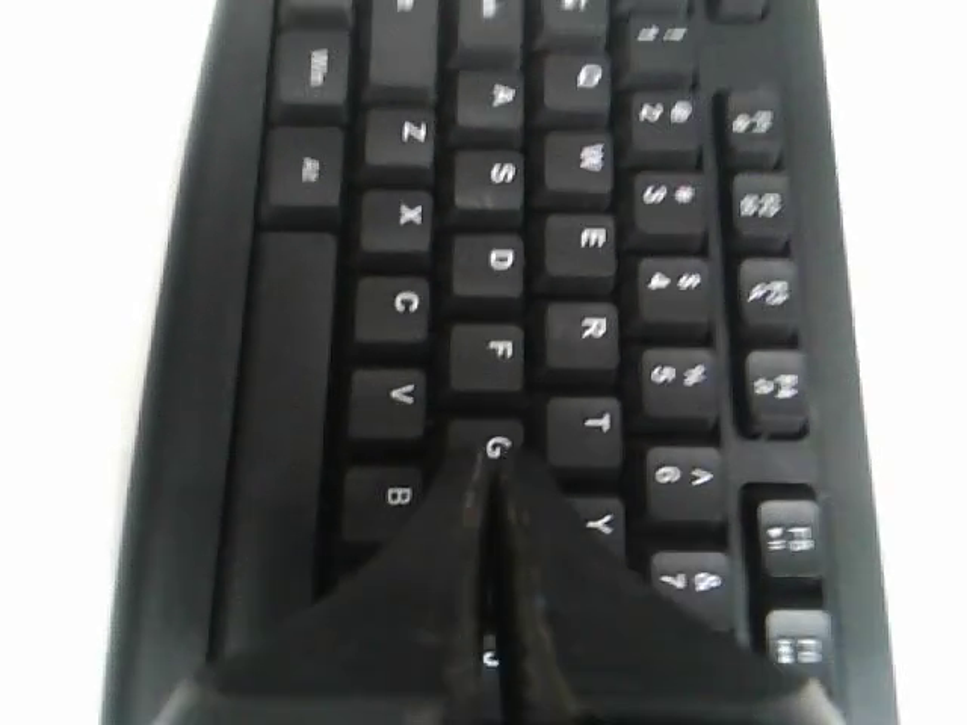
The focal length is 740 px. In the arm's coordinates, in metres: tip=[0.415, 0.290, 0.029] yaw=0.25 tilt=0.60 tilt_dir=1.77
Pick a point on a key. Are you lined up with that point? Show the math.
Key: pixel (304, 157)
Spot straight below the gripper: (486, 536)
Error right in the image ≈ -0.039 m
Error up in the image ≈ 0.075 m
Image right, in the arm's axes = (cos(yaw), sin(yaw)) = (cos(0.25), sin(0.25)) = (0.969, 0.247)
Image up, in the arm's axes = (-sin(yaw), cos(yaw)) = (-0.247, 0.969)
Move = error right * image right + error up * image up = -0.039 * (0.969, 0.247) + 0.075 * (-0.247, 0.969) = (-0.056, 0.063) m
Target = tip + move = (0.415, 0.290) + (-0.056, 0.063) = (0.359, 0.353) m
Length of the move = sqrt((-0.056)^2 + 0.063^2) = 0.084 m
Lined up (within 0.02 m)? 0.084 >= 0.02, so no
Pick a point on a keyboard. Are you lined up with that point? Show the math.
Keyboard: pixel (499, 227)
Spot straight below the gripper: (486, 536)
Error right in the image ≈ 0.002 m
Error up in the image ≈ 0.061 m
Image right, in the arm's axes = (cos(yaw), sin(yaw)) = (cos(0.25), sin(0.25)) = (0.969, 0.247)
Image up, in the arm's axes = (-sin(yaw), cos(yaw)) = (-0.247, 0.969)
Move = error right * image right + error up * image up = 0.002 * (0.969, 0.247) + 0.061 * (-0.247, 0.969) = (-0.013, 0.060) m
Target = tip + move = (0.415, 0.290) + (-0.013, 0.060) = (0.402, 0.350) m
Length of the move = sqrt((-0.013)^2 + 0.060^2) = 0.061 m
Lined up (within 0.02 m)? 0.061 >= 0.02, so no
